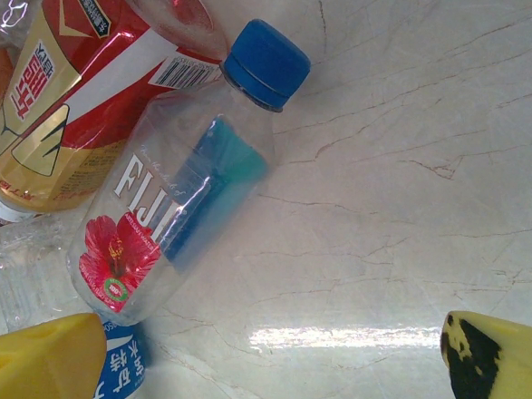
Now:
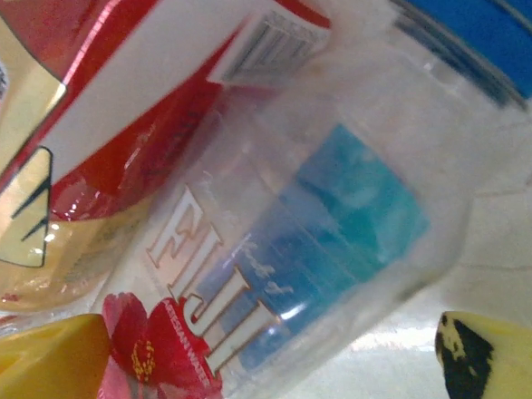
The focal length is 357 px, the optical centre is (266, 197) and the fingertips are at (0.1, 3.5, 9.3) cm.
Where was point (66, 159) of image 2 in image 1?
[76, 112]
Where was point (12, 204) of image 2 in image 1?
[42, 133]
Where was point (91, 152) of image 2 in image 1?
[89, 110]
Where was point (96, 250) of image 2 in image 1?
[83, 171]
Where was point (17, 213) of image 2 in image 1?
[44, 139]
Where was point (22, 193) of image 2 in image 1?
[49, 128]
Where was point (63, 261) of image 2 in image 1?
[63, 174]
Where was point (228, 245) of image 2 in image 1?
[157, 178]
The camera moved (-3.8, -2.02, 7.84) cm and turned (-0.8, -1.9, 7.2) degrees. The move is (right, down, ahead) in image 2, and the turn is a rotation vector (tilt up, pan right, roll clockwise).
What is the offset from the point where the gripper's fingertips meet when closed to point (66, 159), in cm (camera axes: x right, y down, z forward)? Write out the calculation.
Match in image 1: (76, 112)
Lens distortion: small
With the camera's turn undone = (76, 112) rotated by (0.8, 1.9, -7.2) degrees = (81, 132)
Disparity in y = 132 - 159 = -27 px
Pixels from centre = 132 - 197 = -65 px
Depth = (focal length * move down - pixels from centre * move ahead) / disparity = (357 * (-2.02) - (-65) * 7.84) / (-27) = (-721.14 - (-509.6)) / (-27) = -211.54 / (-27) = 7.8 cm
Right of the camera = (x - centre x) * depth / focal length = (66 - 266) * 7.8 / 357 = -4.4 cm
Down from the camera = (y - centre y) * depth / focal length = (159 - 197) * 7.8 / 357 = -0.8 cm
Offset = (right, down, depth) - fingertips = (-4.4, -0.8, 7.8) - (0.1, 3.5, 9.3) = (-4.5, -4.3, -1.5) cm
Between the fingers? no
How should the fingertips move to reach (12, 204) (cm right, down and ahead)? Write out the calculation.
Match in image 1: (42, 133)
Lens distortion: small
With the camera's turn undone = (42, 133) rotated by (0.8, 1.9, -7.2) degrees = (51, 157)
Disparity in y = 157 - 204 = -47 px
Pixels from centre = 157 - 197 = -40 px
Depth = (focal length * move down - pixels from centre * move ahead) / disparity = (357 * (-2.02) - (-40) * 7.84) / (-47) = (-721.14 - (-313.6)) / (-47) = -407.54 / (-47) = 8.7 cm
Right of the camera = (x - centre x) * depth / focal length = (12 - 266) * 8.7 / 357 = -6.2 cm
Down from the camera = (y - centre y) * depth / focal length = (204 - 197) * 8.7 / 357 = 0.2 cm
Offset = (right, down, depth) - fingertips = (-6.2, 0.2, 8.7) - (0.1, 3.5, 9.3) = (-6.3, -3.3, -0.6) cm
Between the fingers? no
